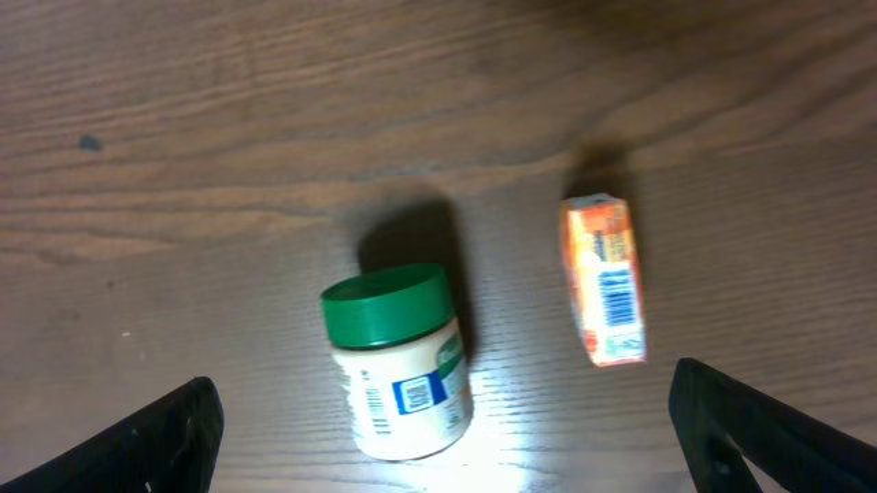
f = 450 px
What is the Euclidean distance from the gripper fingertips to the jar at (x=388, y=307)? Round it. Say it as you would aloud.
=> Four inches.
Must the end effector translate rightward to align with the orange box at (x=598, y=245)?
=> Yes.
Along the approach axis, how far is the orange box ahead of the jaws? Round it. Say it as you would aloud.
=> Four inches.
